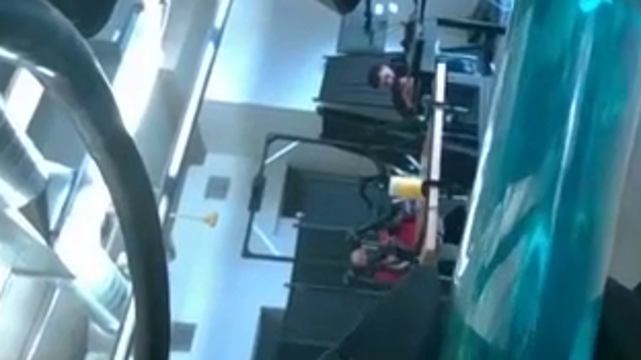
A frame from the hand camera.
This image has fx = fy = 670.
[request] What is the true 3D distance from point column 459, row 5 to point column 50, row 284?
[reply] 317 centimetres
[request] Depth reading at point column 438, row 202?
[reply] 348 centimetres
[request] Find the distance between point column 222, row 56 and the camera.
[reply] 489 centimetres
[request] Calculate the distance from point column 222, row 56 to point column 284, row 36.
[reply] 45 centimetres
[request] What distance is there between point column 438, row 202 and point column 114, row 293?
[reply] 199 centimetres
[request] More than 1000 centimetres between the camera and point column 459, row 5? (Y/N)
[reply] N
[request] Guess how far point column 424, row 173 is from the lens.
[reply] 357 centimetres
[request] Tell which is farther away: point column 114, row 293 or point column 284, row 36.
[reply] point column 284, row 36
